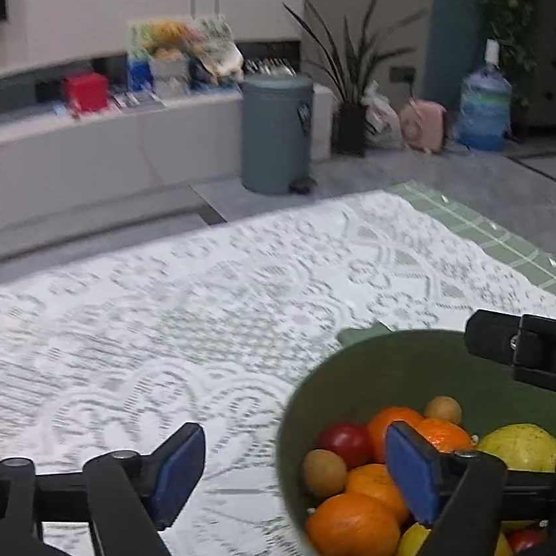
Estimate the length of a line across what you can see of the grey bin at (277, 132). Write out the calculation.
Physical span ≈ 24.6 cm
Edges: (240, 132), (311, 132)
Span in pixels = 311 - 240 = 71 px
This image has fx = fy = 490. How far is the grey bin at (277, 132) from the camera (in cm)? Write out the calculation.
Distance from the camera = focal length × physical span / span in pixels = 490 × 24.6 / 71 = 169.8 cm
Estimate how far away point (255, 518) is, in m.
0.283
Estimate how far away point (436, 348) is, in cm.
30.9
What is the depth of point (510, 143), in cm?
248.1
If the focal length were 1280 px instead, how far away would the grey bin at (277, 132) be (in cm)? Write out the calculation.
Distance from the camera = focal length × physical span / span in pixels = 1280 × 24.6 / 71 = 443.5 cm
